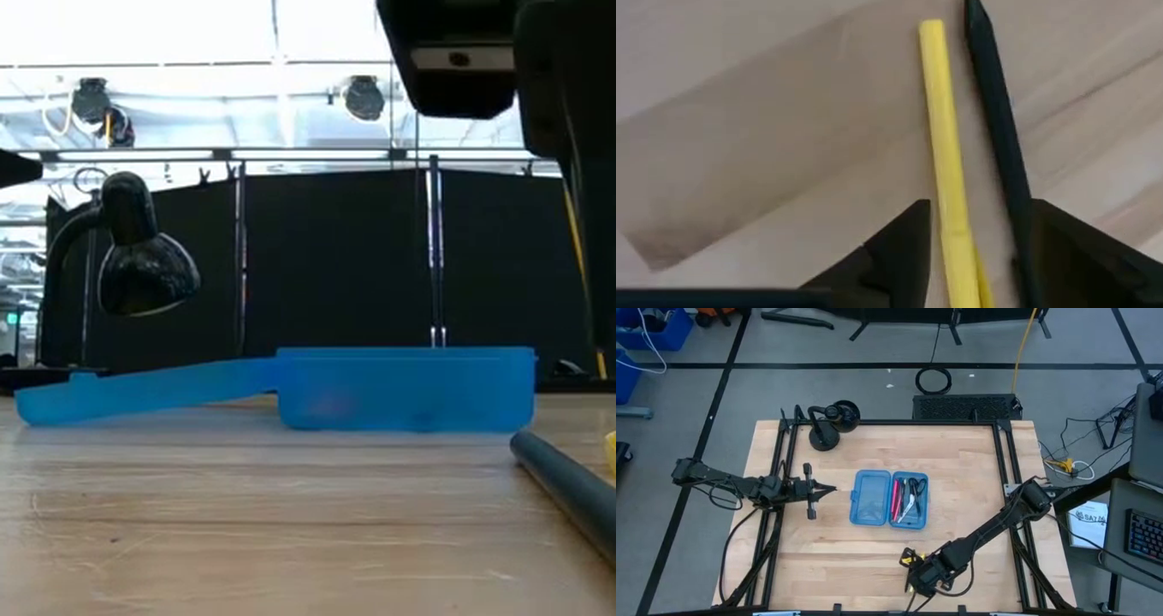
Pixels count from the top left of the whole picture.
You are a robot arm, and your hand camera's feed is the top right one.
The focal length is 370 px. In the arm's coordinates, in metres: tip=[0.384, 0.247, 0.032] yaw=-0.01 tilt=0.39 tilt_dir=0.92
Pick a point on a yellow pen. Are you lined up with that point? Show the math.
Yellow pen: at (947, 171)
Where the gripper would land: (954, 196)
Offset right in the image ≈ -0.003 m
Offset up in the image ≈ 0.010 m
Image right, in the arm's axes = (cos(yaw), sin(yaw)) = (cos(-0.01), sin(-0.01)) = (1.000, -0.010)
Image up, in the arm's axes = (-sin(yaw), cos(yaw)) = (0.010, 1.000)
Move = offset right · image right + offset up · image up = -0.003 · (1.000, -0.010) + 0.010 · (0.010, 1.000) = (-0.003, 0.010) m
New position = tip + move = (0.384, 0.247) + (-0.003, 0.010) = (0.381, 0.257) m
Distance to move = √((-0.003)² + 0.010²) = 0.010 m
Lined up (within 0.02 m)? 0.010 < 0.02, so yes
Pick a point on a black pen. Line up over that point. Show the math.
Black pen: at (1001, 137)
Where the gripper would land: (954, 196)
Offset right in the image ≈ 0.018 m
Offset up in the image ≈ 0.022 m
Image right, in the arm's axes = (cos(yaw), sin(yaw)) = (cos(-0.01), sin(-0.01)) = (1.000, -0.010)
Image up, in the arm's axes = (-sin(yaw), cos(yaw)) = (0.010, 1.000)
Move = offset right · image right + offset up · image up = 0.018 · (1.000, -0.010) + 0.022 · (0.010, 1.000) = (0.018, 0.022) m
New position = tip + move = (0.384, 0.247) + (0.018, 0.022) = (0.402, 0.269) m
Distance to move = √(0.018² + 0.022²) = 0.028 m
Lined up already (within 0.02 m)? 0.028 ≥ 0.02, so no
